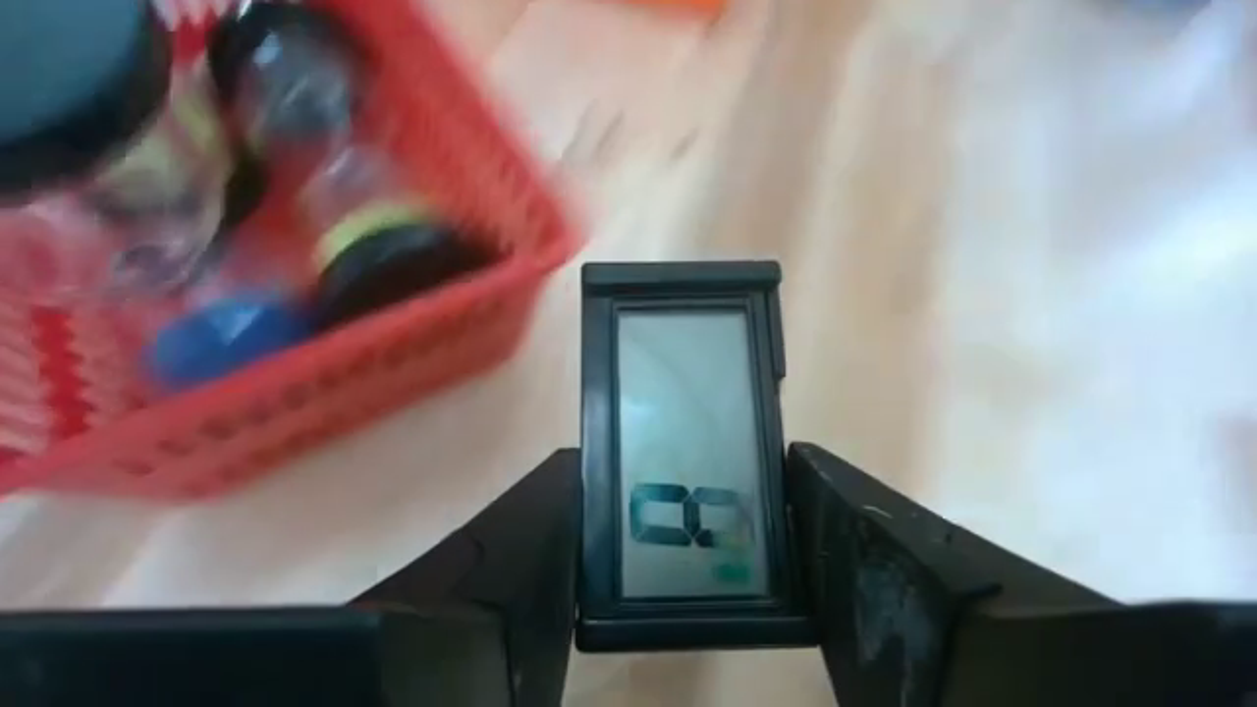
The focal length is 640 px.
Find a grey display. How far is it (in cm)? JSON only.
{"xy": [692, 507], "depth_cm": 9.5}
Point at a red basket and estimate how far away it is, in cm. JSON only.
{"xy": [89, 442], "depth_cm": 10.0}
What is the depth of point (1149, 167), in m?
0.24
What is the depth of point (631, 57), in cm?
24.0
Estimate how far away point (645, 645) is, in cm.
8.7
